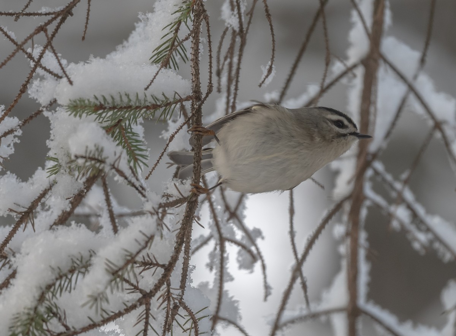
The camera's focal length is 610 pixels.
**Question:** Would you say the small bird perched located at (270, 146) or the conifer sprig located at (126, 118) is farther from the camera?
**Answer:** The small bird perched

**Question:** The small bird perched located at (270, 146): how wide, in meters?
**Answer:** Roughly 0.045 meters

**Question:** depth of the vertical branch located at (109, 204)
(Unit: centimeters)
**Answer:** Roughly 23.9 centimeters

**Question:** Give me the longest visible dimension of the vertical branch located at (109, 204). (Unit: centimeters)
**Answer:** Roughly 2.3 centimeters

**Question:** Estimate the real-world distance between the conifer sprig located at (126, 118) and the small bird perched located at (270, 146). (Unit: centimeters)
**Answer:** Roughly 10.0 centimeters

